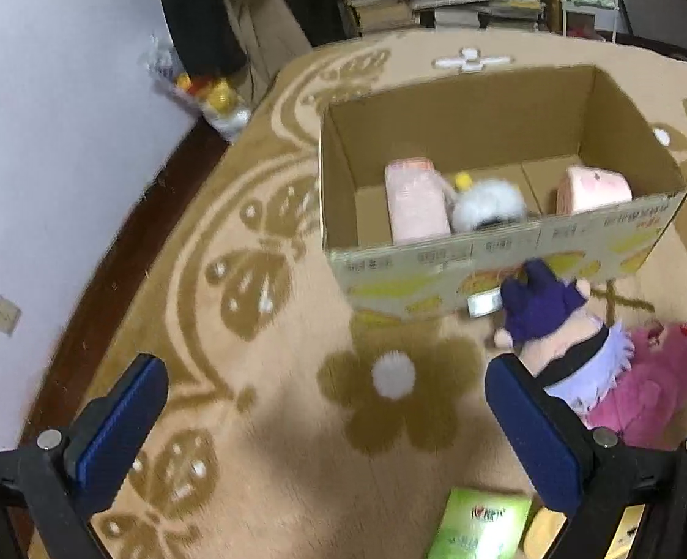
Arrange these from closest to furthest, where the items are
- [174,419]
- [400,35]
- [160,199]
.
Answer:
1. [174,419]
2. [400,35]
3. [160,199]

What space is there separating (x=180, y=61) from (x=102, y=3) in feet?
1.09

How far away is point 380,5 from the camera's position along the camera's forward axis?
0.92 metres

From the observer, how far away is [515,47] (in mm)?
433

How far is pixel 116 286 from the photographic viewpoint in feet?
3.34

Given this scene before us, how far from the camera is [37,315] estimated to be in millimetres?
785

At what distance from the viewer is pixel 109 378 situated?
1.086 ft

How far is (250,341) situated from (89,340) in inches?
36.69

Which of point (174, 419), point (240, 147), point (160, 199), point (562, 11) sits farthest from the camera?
point (160, 199)

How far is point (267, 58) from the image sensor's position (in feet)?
3.40

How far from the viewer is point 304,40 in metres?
1.00

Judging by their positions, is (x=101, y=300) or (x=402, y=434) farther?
(x=101, y=300)

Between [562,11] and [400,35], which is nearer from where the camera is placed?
[400,35]

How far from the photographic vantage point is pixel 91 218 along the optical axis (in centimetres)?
92.2

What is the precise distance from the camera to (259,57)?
1015 mm

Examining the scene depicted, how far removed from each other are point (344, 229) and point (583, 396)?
0.649 feet

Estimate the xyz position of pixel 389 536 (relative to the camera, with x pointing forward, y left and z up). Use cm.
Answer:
(20.3, -3.2, -16.8)

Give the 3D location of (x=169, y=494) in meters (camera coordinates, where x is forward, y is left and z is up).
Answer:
(0.249, 0.139, -0.180)

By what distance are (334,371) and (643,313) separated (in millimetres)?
251

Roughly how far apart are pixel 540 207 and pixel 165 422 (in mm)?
381

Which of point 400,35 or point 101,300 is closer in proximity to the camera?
point 400,35

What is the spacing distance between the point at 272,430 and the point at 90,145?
102.0cm

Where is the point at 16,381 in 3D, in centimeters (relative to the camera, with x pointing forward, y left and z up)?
(71.8, 88.8, -30.9)
